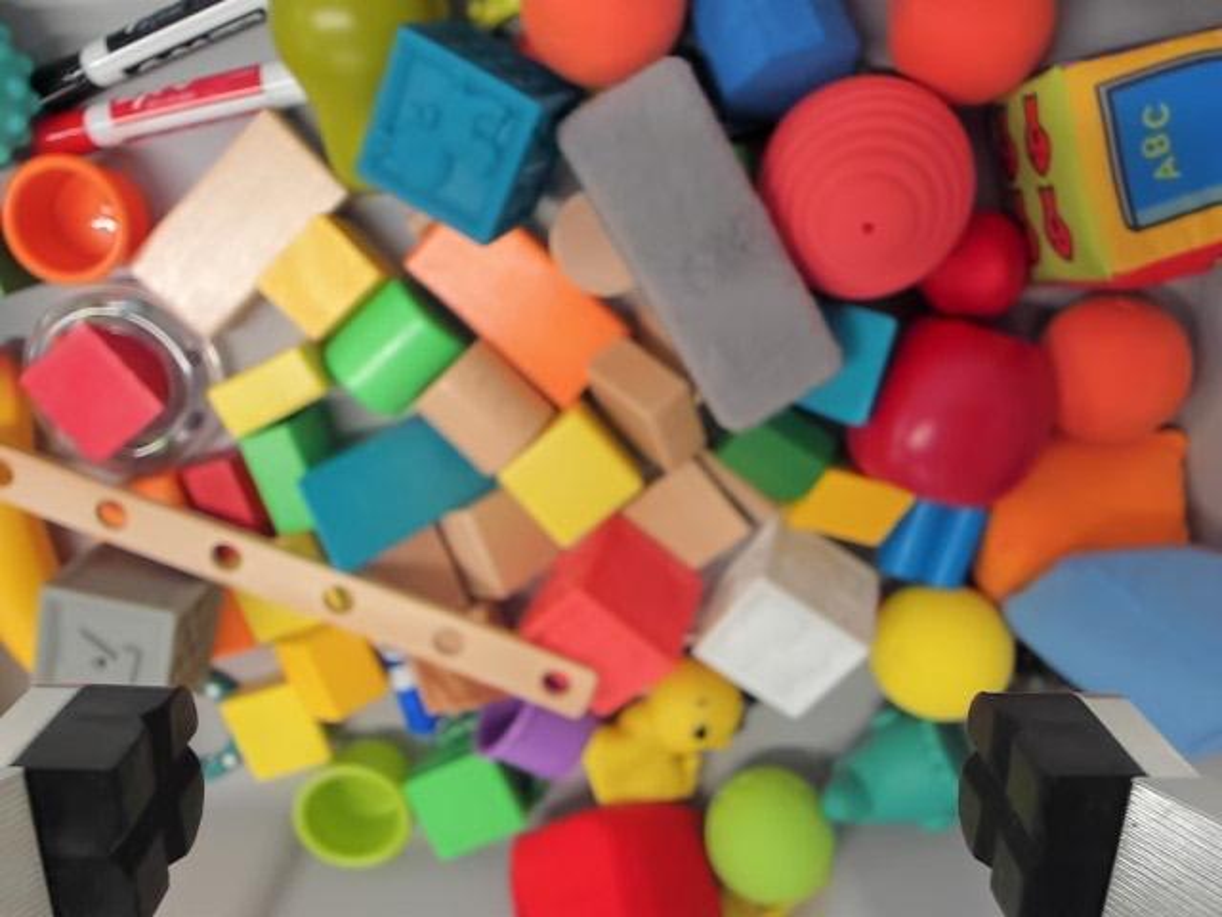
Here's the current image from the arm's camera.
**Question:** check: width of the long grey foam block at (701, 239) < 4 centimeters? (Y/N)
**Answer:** N

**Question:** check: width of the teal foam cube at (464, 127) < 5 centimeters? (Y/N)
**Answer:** N

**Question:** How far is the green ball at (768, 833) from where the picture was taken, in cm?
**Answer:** It's roughly 45.3 centimeters from the lens.

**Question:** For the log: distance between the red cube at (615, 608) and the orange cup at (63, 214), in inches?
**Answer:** The distance is about 12.1 inches.

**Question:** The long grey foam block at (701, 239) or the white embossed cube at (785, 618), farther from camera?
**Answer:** The white embossed cube is further.

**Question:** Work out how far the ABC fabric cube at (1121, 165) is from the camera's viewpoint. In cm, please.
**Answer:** Somewhere near 33.8 centimeters.

